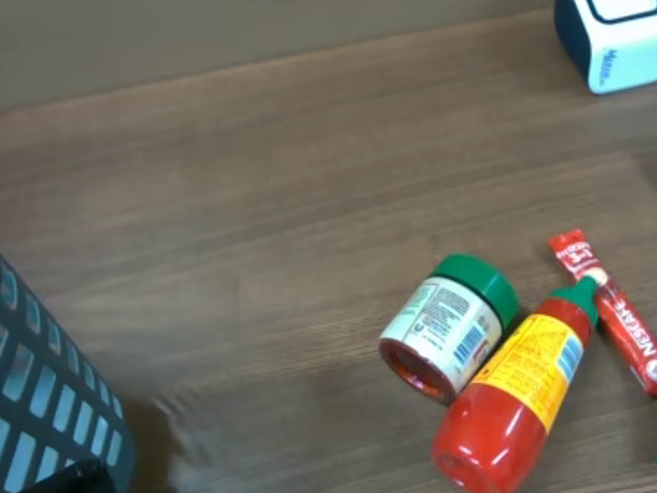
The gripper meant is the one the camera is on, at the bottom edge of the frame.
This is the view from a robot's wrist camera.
> To grab the green cap @ column 576, row 293, do I steer left or right?
Right.
> Forward distance along the gripper's axis, fingertips to the green lid @ column 464, row 269?
290 mm.
> Tell me which way, left or right, the TCP should go for the green lid @ column 464, row 269.
Right.
> Tell me the along-axis distance from the gripper's tips to the green cap @ column 576, row 293.
302 mm.
